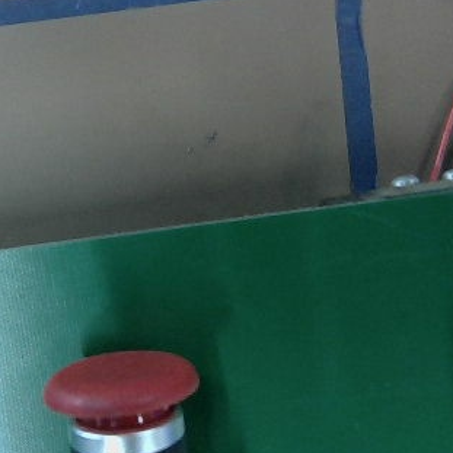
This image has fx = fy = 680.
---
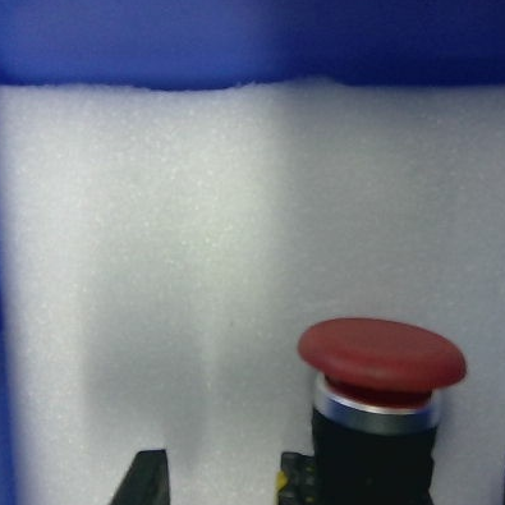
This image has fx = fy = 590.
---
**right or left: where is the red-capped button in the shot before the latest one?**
Left

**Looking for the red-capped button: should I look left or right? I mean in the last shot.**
Right

